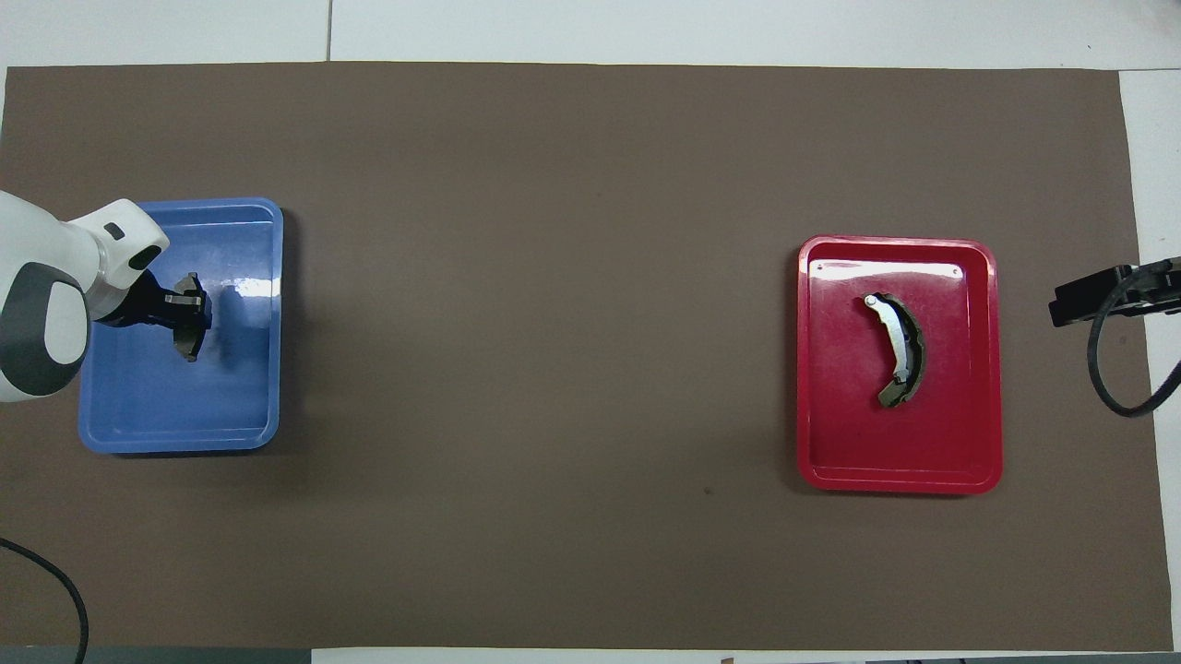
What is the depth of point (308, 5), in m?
0.912
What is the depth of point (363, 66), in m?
0.895
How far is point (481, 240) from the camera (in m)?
0.875
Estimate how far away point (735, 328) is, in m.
0.853
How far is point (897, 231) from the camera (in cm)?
87.5
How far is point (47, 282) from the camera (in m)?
0.516
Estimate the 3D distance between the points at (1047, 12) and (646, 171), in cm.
63.3
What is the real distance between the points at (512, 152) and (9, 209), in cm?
54.0
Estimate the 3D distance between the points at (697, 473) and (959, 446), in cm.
34.9
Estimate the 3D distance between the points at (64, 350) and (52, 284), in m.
0.056
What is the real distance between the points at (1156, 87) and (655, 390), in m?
0.829
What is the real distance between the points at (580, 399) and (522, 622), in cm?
29.6
